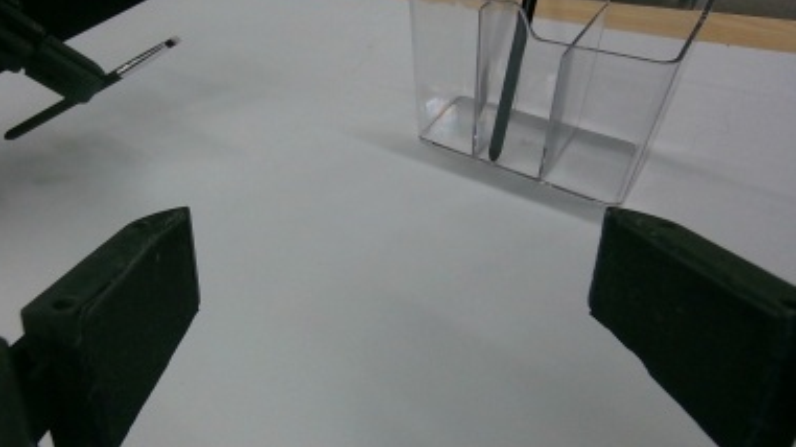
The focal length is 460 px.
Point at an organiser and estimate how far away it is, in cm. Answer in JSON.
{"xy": [621, 9], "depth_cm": 23.0}
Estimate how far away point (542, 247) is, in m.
0.23
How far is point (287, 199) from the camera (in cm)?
28.1
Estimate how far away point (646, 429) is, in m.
0.17
